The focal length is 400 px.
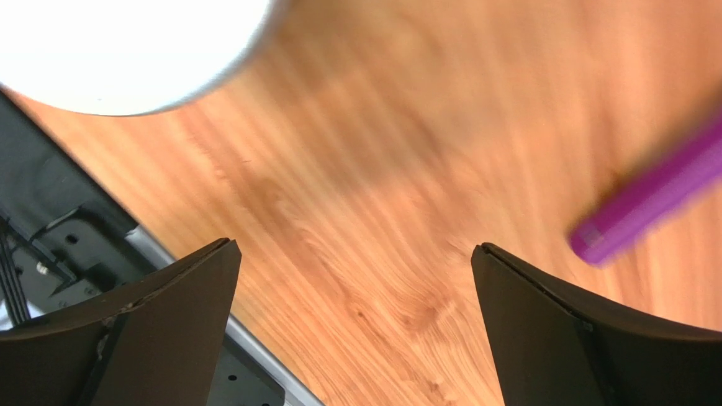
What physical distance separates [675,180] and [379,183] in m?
0.16

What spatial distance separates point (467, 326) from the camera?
11.62 inches

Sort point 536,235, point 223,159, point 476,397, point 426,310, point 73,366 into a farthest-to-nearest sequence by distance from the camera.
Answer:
1. point 476,397
2. point 426,310
3. point 536,235
4. point 223,159
5. point 73,366

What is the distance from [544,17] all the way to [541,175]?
0.287ft

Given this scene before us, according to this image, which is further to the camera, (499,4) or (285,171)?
(285,171)

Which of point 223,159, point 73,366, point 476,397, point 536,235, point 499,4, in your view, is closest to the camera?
point 73,366

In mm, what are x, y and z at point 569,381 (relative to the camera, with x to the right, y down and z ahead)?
(42, 36, 81)

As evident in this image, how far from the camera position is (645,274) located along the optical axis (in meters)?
0.28

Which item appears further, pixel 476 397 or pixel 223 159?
pixel 476 397

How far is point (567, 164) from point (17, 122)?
0.951 ft

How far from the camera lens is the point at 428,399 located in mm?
335

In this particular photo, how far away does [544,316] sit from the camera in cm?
9.1

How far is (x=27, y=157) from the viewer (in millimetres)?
198

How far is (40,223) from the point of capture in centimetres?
21.6

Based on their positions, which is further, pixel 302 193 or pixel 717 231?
pixel 717 231

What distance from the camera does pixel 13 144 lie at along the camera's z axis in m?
0.19

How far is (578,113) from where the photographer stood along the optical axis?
0.22 meters

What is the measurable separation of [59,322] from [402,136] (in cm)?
17.3

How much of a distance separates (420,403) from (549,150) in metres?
0.23

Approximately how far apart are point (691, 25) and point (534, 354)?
0.20 meters

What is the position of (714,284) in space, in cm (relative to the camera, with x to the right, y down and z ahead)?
(26.3, 6.1, 29.7)

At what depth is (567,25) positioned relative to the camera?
19.4 centimetres

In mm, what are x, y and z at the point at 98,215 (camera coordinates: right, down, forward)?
(-147, 7, 221)
